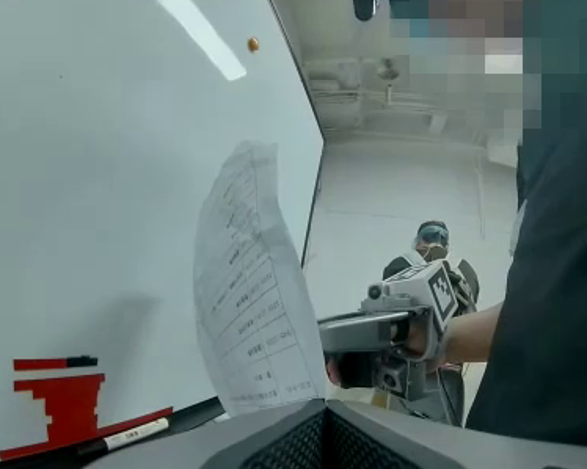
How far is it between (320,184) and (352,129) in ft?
2.531

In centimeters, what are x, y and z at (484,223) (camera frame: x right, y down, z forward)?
(196.5, -19.9, 204.5)

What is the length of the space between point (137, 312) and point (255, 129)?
416 millimetres

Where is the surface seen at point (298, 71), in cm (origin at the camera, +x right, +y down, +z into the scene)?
(0.7, -50.4, 68.6)

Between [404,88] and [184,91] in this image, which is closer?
[184,91]

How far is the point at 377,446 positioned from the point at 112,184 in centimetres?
33.3

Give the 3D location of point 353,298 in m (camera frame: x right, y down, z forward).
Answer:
(0.581, 0.613, 2.165)

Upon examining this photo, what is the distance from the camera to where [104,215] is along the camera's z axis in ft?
0.789

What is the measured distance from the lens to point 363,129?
8.855 ft

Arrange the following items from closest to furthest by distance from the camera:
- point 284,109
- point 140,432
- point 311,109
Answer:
point 140,432 → point 284,109 → point 311,109

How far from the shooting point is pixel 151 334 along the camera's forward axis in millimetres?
291

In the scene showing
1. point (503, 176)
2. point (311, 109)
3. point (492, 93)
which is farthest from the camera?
point (503, 176)

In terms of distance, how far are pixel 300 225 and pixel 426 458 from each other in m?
0.761

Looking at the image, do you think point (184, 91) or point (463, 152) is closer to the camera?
point (184, 91)

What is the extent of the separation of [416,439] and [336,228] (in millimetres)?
2460

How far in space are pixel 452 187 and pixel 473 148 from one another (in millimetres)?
628

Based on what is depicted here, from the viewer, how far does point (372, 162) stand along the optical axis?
2.627 meters

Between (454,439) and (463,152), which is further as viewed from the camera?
(463,152)

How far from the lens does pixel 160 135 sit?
304 millimetres

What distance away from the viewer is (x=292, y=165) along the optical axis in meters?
0.702

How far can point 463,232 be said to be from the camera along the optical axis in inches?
81.85

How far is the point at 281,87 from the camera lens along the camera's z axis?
0.596m

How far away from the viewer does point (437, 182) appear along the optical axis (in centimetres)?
233.6
